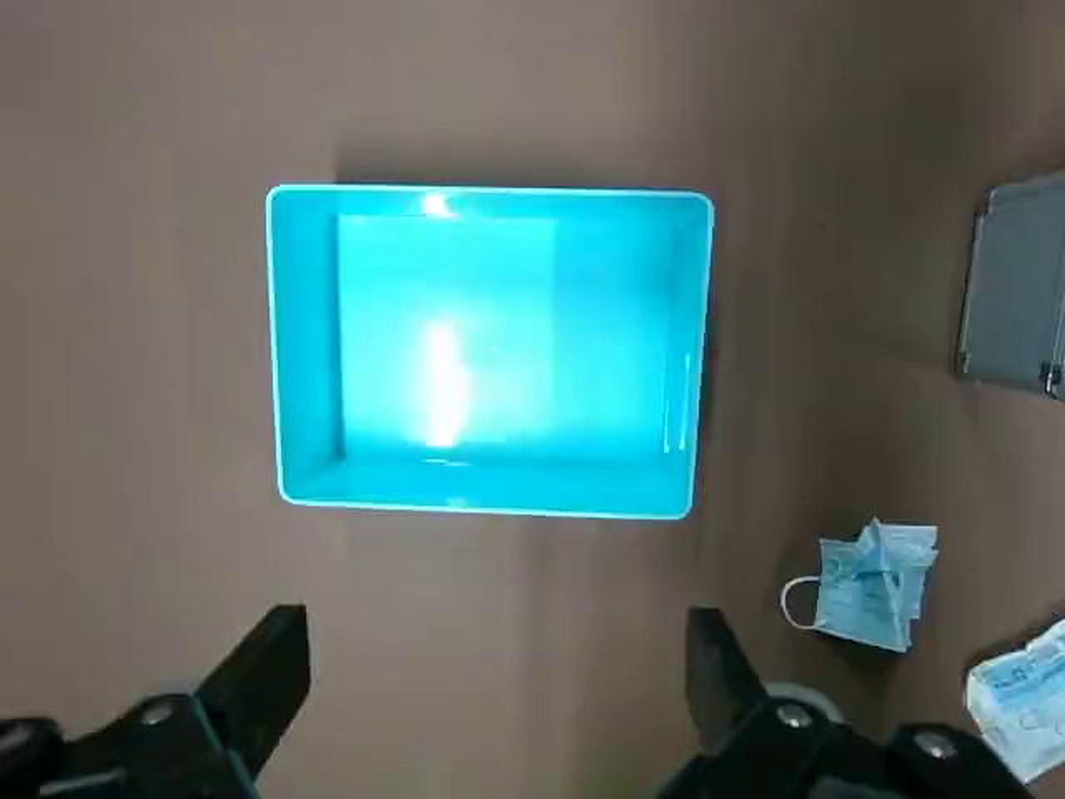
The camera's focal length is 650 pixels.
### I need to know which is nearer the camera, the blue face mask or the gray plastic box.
the gray plastic box

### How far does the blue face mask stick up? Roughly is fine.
approximately 2 centimeters

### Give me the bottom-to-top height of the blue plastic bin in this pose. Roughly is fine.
approximately 9 centimeters

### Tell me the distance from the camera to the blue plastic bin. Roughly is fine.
approximately 58 centimeters

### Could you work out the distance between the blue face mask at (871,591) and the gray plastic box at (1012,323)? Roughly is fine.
approximately 26 centimeters

